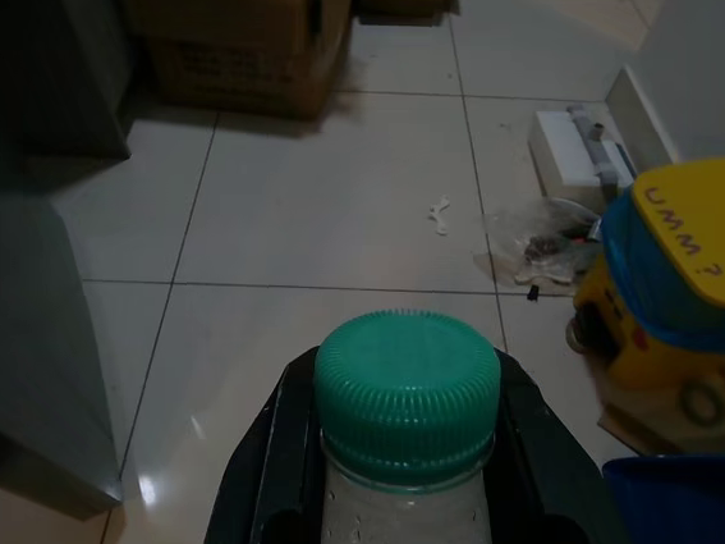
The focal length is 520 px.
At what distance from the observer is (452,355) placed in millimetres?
73

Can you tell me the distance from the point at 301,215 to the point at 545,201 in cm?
48.0

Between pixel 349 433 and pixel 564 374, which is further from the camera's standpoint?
pixel 564 374

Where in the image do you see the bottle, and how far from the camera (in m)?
(408, 481), 0.070 m

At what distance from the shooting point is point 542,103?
1240 mm

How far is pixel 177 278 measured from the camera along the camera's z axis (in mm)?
901

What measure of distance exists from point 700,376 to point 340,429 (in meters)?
0.96

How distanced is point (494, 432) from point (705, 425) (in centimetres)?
93.2

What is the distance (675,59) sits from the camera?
39.91 inches

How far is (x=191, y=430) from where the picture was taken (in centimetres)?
76.3

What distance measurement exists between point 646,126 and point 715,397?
1.855 feet

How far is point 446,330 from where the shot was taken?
0.08 m

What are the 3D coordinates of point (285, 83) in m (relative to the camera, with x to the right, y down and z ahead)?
(-0.161, -0.392, 1.073)

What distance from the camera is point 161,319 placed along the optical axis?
85.8cm

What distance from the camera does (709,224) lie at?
0.66 metres

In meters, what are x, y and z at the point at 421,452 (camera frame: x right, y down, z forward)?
(0.008, 0.023, 0.067)

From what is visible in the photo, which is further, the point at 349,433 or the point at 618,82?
the point at 618,82

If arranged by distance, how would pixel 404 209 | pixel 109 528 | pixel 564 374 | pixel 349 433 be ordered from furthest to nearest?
pixel 404 209
pixel 564 374
pixel 109 528
pixel 349 433
